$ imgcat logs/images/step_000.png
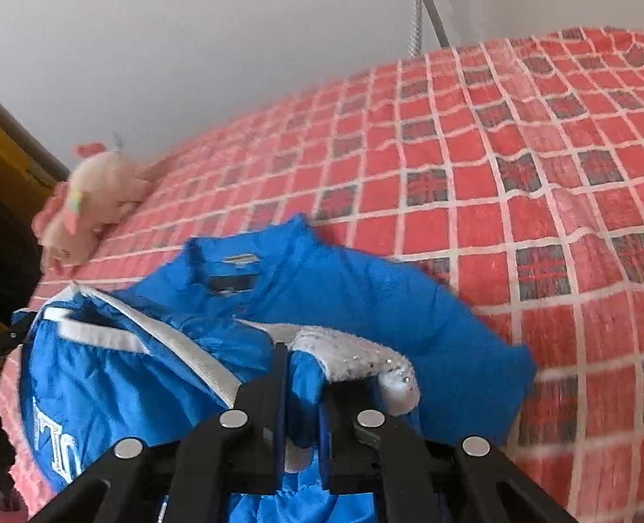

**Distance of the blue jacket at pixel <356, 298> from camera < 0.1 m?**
No

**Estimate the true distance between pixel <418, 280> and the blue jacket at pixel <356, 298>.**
The segment joining pixel <418, 280> and the blue jacket at pixel <356, 298> has a length of 0.048 m.

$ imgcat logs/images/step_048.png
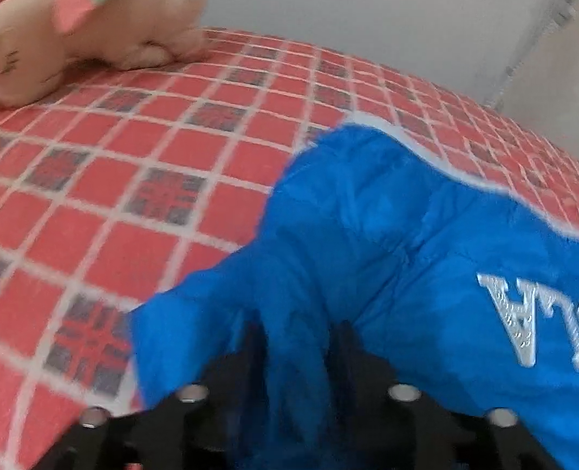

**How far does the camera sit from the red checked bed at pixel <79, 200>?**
Relative to the camera, the red checked bed at pixel <79, 200> sits at a depth of 0.179 m.

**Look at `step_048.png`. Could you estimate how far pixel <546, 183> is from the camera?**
The distance from the camera to pixel <546, 183> is 0.346 m.

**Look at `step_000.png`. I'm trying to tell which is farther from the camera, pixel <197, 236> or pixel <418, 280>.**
Comparing how far pixel <197, 236> and pixel <418, 280> are from the camera, the farther is pixel <197, 236>.

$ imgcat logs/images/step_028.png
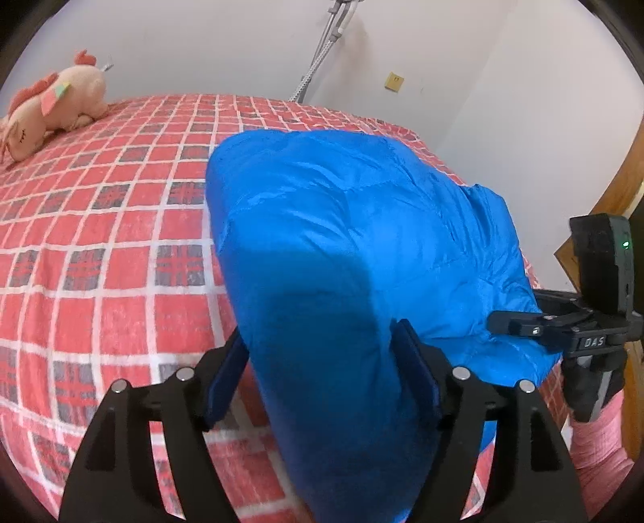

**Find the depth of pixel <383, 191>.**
Pixel <383, 191> appears at a camera distance of 0.150 m.

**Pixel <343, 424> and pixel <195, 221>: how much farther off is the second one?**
The difference in camera distance, pixel <195, 221> minus pixel <343, 424>, is 0.127 m.

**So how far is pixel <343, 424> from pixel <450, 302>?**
The segment joining pixel <343, 424> and pixel <450, 302> has a length of 0.098 m.

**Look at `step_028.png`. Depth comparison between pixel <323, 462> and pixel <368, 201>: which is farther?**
Between pixel <323, 462> and pixel <368, 201>, the one lying at greater depth is pixel <368, 201>.

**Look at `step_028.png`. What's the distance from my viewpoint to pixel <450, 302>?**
The z-distance from the camera to pixel <450, 302> is 0.137 m.

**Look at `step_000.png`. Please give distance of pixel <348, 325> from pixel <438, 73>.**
The vector from pixel <348, 325> to pixel <438, 73> has a length of 0.367 m.

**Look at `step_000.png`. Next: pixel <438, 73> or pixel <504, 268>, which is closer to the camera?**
From the camera's viewpoint, the closer of pixel <438, 73> and pixel <504, 268> is pixel <504, 268>.

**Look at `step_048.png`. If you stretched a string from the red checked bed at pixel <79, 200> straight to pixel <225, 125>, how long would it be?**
The red checked bed at pixel <79, 200> and pixel <225, 125> are 0.127 m apart.

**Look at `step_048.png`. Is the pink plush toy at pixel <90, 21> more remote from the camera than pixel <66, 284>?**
Yes

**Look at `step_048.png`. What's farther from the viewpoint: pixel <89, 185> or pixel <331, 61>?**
Of pixel <89, 185> and pixel <331, 61>, the one sitting further away is pixel <331, 61>.

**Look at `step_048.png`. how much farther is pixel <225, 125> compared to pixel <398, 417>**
Behind pixel <398, 417>, at a greater camera distance, sits pixel <225, 125>, by 0.184 m.

